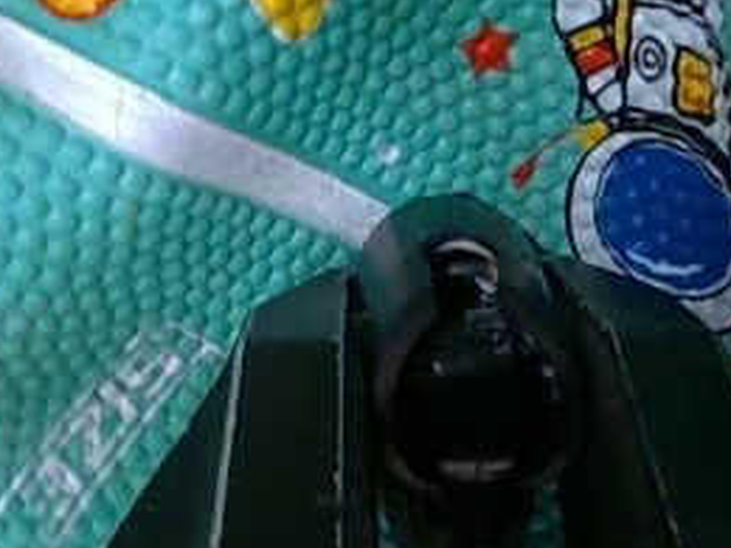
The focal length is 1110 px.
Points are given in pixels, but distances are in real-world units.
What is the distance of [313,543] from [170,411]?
0.035 m

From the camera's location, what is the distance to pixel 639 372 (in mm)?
77

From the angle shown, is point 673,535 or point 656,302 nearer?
point 673,535

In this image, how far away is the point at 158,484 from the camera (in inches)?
2.83

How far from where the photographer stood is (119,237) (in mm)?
91

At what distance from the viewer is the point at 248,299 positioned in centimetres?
9.9

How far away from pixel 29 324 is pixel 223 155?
2.1cm

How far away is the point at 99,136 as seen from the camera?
8.8 cm

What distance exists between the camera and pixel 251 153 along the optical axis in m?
0.095

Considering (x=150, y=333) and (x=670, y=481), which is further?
(x=150, y=333)

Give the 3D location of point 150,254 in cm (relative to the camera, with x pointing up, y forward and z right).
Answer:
(0.2, 9.3, -1.8)

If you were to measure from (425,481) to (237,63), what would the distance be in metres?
0.037

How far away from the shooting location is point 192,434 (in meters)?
0.076

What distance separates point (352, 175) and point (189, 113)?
0.018m

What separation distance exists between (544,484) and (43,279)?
0.043 meters

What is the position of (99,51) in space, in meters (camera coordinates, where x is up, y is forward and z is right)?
(0.018, 0.087, -0.021)

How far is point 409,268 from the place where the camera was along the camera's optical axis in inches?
3.47

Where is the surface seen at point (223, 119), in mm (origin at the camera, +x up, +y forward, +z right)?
(13, 92, -12)

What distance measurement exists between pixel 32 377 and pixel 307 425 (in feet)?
0.099

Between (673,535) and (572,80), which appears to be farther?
(572,80)

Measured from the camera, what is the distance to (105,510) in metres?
0.094
